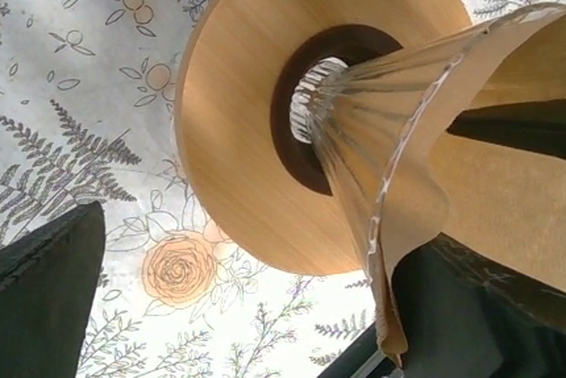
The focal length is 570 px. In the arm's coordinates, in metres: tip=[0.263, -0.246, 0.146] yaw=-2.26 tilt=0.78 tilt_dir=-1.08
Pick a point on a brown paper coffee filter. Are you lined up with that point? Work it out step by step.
Brown paper coffee filter: pixel (528, 207)
Where the gripper would land, going straight down: (200, 192)
Offset right in the picture ≈ 0.092 m
Offset up in the picture ≈ -0.002 m
Picture right, in the arm's axes = (cos(yaw), sin(yaw)) = (cos(-2.26), sin(-2.26)) = (-0.636, -0.772)
Picture up, in the arm's axes = (-sin(yaw), cos(yaw)) = (0.772, -0.636)
Move = offset right · picture right + offset up · picture up = 0.092 · (-0.636, -0.772) + (-0.002) · (0.772, -0.636) = (-0.060, -0.070) m
Target = tip + move = (0.263, -0.246) + (-0.060, -0.070) = (0.203, -0.316) m
Length of the move = √((-0.060)² + (-0.070)²) = 0.092 m
Lined up (within 0.02 m)? 0.092 ≥ 0.02, so no
